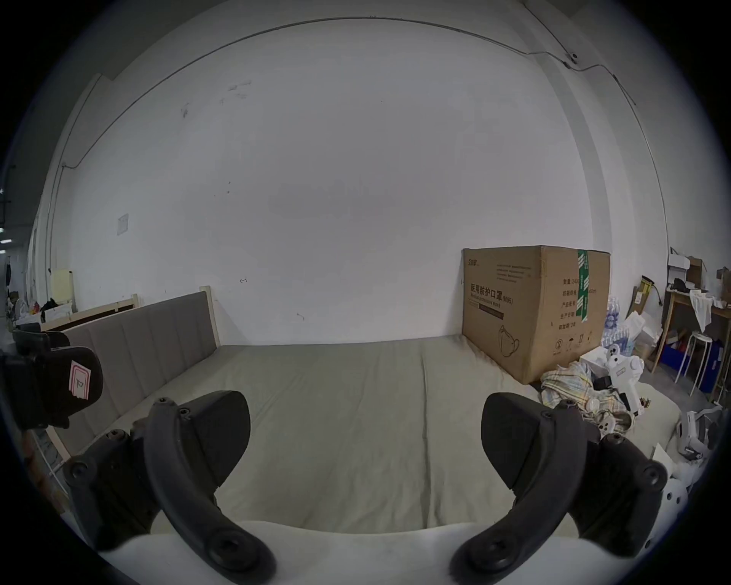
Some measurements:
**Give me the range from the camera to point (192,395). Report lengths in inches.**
Looks like 23.5 inches.

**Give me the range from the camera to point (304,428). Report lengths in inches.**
Looks like 20.2 inches.

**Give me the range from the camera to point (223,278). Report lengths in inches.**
Looks like 43.6 inches.

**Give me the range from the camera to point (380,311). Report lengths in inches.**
Looks like 45.4 inches.

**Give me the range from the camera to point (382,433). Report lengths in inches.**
Looks like 19.3 inches.

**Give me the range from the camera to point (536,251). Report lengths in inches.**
Looks like 21.9 inches.

